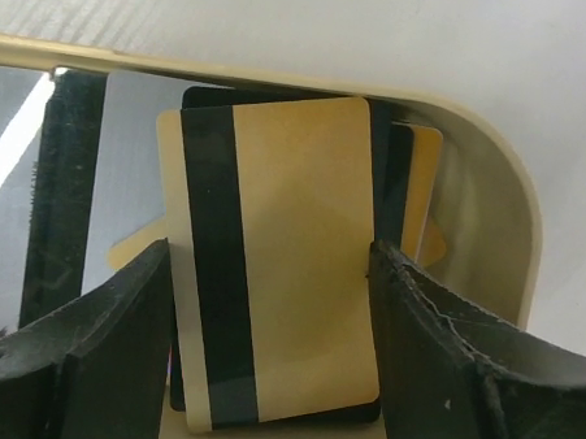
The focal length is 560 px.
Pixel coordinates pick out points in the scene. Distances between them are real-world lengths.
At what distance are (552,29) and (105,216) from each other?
0.478 ft

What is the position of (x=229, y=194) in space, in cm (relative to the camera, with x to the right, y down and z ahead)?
(-1.6, -0.6, 13.6)

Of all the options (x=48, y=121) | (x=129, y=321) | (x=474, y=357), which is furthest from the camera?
(x=48, y=121)

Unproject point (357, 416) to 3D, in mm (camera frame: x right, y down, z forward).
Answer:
(18, 55, 160)

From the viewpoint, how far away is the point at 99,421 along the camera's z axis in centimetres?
8.3

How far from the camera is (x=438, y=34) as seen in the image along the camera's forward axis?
0.556 ft

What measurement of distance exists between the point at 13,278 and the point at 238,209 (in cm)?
8.2

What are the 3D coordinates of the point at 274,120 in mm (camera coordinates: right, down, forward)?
(-4, -24, 132)

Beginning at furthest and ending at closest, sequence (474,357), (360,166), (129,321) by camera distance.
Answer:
(360,166) > (129,321) > (474,357)

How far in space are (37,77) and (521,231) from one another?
0.139 m

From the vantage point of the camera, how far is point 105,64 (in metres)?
0.142

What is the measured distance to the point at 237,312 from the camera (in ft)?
0.470

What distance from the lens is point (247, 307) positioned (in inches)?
5.64

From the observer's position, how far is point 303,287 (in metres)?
0.144

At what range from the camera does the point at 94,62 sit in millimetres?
145

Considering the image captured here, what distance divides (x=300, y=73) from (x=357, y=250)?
0.201 feet

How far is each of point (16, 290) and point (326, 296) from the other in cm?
9.7

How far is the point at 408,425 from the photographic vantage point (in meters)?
0.105

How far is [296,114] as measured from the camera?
0.132 metres

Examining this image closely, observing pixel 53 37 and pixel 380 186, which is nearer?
pixel 380 186

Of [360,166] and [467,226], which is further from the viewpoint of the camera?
[467,226]

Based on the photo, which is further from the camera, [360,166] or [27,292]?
[27,292]
